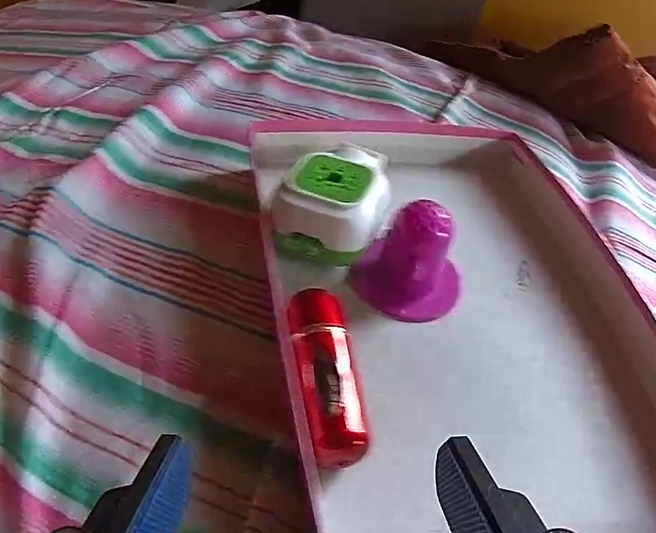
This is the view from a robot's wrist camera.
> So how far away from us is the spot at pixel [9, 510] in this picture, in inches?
I'd say 5.3 in.
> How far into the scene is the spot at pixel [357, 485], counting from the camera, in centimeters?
16.5 cm.
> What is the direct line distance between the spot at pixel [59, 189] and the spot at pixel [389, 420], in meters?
Just about 0.217 m.
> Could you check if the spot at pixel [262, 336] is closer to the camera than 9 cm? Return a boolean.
False
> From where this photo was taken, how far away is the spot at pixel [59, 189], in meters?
Approximately 0.247 m.
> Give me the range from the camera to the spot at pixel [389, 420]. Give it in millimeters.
The camera is 186 mm from the spot at pixel [389, 420].
